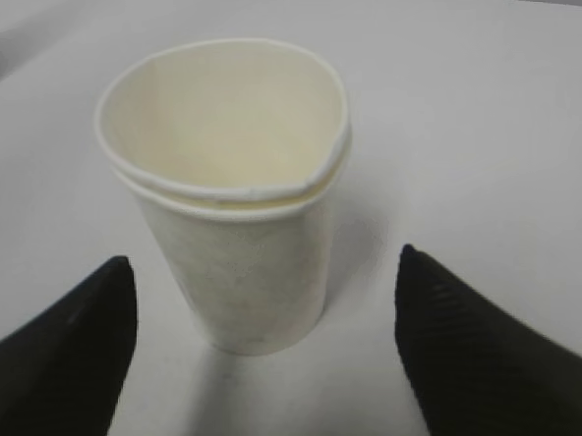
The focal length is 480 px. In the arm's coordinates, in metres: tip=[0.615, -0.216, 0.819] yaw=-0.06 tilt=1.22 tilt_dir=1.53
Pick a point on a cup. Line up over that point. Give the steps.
Cup: pixel (224, 134)
Spot straight below the gripper: (273, 384)
Offset right in the picture ≈ -0.013 m
Offset up in the picture ≈ 0.067 m
Picture right, in the arm's axes = (cos(yaw), sin(yaw)) = (cos(-0.06), sin(-0.06)) = (0.998, -0.060)
Picture up, in the arm's axes = (-sin(yaw), cos(yaw)) = (0.060, 0.998)
Move = offset right × picture right + offset up × picture up = -0.013 × (0.998, -0.060) + 0.067 × (0.060, 0.998) = (-0.009, 0.068) m
Goal = tip + move = (0.615, -0.216) + (-0.009, 0.068) = (0.606, -0.148) m
Distance to move = √((-0.009)² + 0.068²) = 0.069 m
Lined up before moving (within 0.02 m)? 0.069 ≥ 0.02, so no
